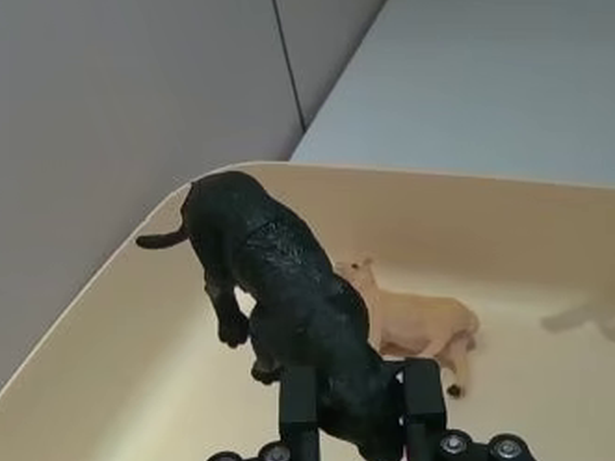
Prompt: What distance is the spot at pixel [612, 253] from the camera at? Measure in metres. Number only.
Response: 0.370

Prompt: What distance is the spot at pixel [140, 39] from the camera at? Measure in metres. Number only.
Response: 0.385

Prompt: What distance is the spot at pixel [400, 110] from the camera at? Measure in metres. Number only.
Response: 0.611

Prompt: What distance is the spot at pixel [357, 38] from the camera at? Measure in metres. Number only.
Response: 0.718

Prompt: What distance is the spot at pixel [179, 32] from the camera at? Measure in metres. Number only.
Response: 0.420

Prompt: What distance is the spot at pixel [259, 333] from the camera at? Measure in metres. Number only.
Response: 0.184

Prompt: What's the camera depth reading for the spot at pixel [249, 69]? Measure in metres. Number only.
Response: 0.508

